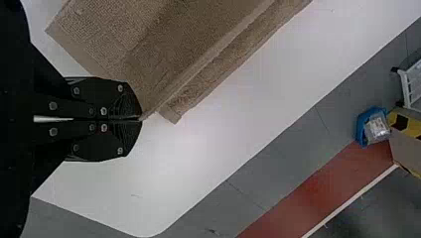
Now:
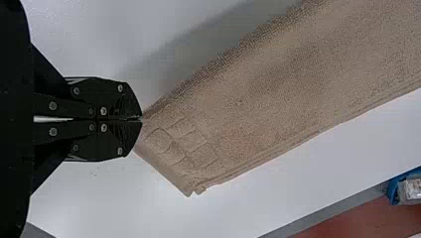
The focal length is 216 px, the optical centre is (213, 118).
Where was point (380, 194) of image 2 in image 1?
[352, 140]
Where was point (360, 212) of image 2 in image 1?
[339, 161]
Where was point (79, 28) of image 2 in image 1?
out of view
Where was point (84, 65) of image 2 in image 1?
out of view
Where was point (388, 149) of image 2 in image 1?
[355, 30]
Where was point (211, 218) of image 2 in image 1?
[204, 141]
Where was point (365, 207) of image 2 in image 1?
[342, 155]
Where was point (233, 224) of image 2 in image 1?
[228, 145]
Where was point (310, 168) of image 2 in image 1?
[289, 61]
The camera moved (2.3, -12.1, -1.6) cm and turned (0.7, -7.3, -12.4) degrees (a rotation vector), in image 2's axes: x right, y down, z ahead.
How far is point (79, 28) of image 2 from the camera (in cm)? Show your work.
In image 1: out of view, so can't triangulate
Estimated depth ≈ 19.4 cm
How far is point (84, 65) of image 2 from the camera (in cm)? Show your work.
In image 1: out of view, so can't triangulate
Estimated depth ≈ 21.0 cm
